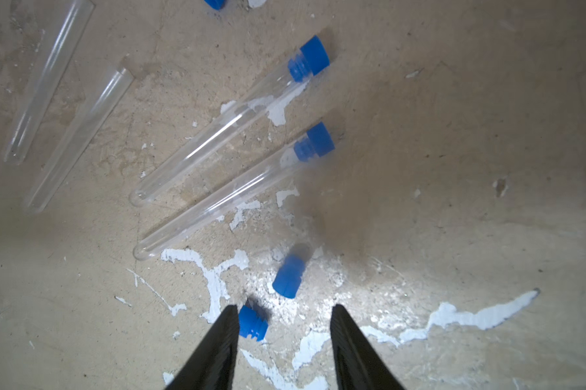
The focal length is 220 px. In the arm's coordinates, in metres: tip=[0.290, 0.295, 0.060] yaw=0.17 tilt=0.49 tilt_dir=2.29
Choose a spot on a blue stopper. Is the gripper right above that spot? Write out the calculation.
Blue stopper: pixel (252, 326)
Going straight down, the gripper lands at: (301, 280)
Error right in the picture ≈ -0.031 m
Error up in the picture ≈ -0.031 m
Picture right, in the arm's axes = (cos(yaw), sin(yaw)) = (cos(0.17), sin(0.17)) = (0.986, 0.169)
Picture up, in the arm's axes = (-sin(yaw), cos(yaw)) = (-0.169, 0.986)
Move = error right * picture right + error up * picture up = -0.031 * (0.986, 0.169) + (-0.031) * (-0.169, 0.986) = (-0.025, -0.036) m
New position = tip + move = (0.290, 0.295) + (-0.025, -0.036) = (0.265, 0.259) m
Distance to move = sqrt((-0.025)^2 + (-0.036)^2) = 0.044 m
Lined up (within 0.02 m)? 0.044 >= 0.02, so no
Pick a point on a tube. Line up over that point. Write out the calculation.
Tube: pixel (309, 61)
Going straight down, the gripper lands at: (301, 280)
Error right in the picture ≈ 0.005 m
Error up in the picture ≈ 0.116 m
Picture right, in the arm's axes = (cos(yaw), sin(yaw)) = (cos(0.17), sin(0.17)) = (0.986, 0.169)
Picture up, in the arm's axes = (-sin(yaw), cos(yaw)) = (-0.169, 0.986)
Move = error right * picture right + error up * picture up = 0.005 * (0.986, 0.169) + 0.116 * (-0.169, 0.986) = (-0.015, 0.115) m
New position = tip + move = (0.290, 0.295) + (-0.015, 0.115) = (0.275, 0.410) m
Distance to move = sqrt((-0.015)^2 + 0.115^2) = 0.116 m
Lined up before moving (within 0.02 m)? 0.116 >= 0.02, so no
